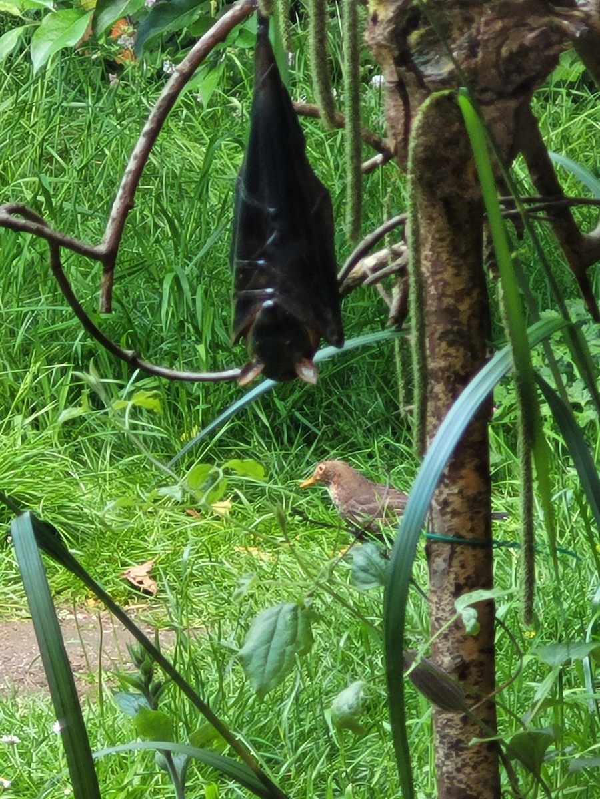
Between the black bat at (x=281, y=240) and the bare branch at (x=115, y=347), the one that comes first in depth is the black bat.
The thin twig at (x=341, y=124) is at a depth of 140 cm.
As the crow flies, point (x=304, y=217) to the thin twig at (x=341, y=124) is 13 cm.
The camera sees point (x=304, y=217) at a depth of 131 cm.
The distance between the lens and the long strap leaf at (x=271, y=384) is 154 cm.
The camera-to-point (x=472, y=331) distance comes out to 136 cm.
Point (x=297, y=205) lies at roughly 131 cm from the camera.
